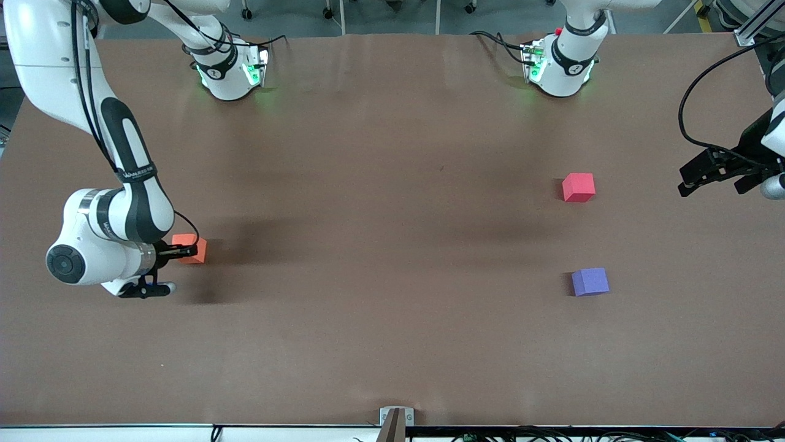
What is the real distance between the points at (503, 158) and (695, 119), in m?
0.617
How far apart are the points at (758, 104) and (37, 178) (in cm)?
221.1
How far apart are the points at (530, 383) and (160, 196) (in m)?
0.911
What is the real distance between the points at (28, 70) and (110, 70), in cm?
87.4
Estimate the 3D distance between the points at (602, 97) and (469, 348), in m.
0.888
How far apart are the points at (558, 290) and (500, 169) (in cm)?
37.6
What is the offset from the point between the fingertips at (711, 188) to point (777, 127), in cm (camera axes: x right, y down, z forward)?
-7.5, -5.4, -19.1
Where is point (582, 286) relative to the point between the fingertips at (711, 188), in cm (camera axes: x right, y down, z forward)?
-2.8, 21.9, 37.8
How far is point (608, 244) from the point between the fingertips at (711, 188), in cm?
47.5
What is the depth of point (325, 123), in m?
1.263
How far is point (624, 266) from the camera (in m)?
1.082
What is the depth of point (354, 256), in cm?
110.3
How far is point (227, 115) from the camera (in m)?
1.279
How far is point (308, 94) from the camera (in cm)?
129.5
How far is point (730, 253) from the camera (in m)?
1.086
